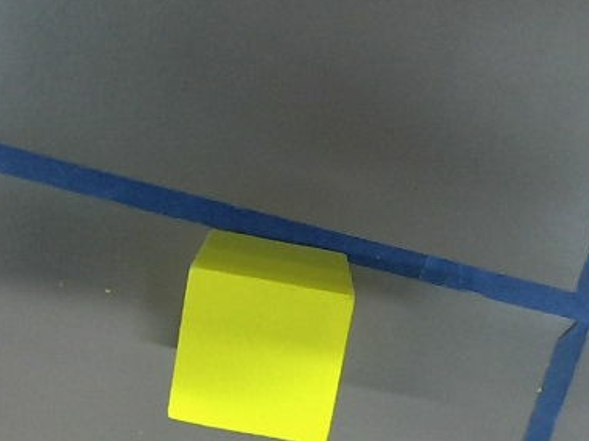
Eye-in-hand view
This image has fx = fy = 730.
How far is the spot at [137, 346] from me, looking through this camera, in centimetres? Roughly is fine. Leave out the unit.
Answer:
26
Depth estimate for the spot at [440, 242], please. (in centimetres) Roughly is fine. Leave out the unit.
Answer:
25
How far does the spot at [580, 331] sit from the spot at [190, 80], in centimetres? Roughly is fine. Leave out the unit.
Answer:
16
The spot at [580, 331]: less than 17 centimeters from camera?
Answer:
No
